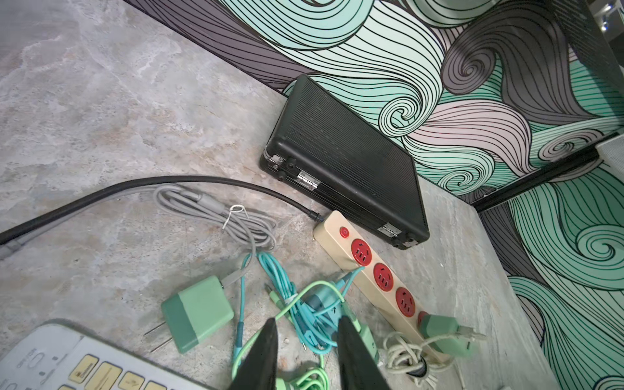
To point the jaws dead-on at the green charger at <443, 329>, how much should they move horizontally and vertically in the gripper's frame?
right by 6.5 inches; down by 6.5 inches

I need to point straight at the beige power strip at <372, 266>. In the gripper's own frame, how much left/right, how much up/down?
right by 3.6 inches; down by 5.1 inches

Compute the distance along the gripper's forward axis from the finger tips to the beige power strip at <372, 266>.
about 6.8 inches

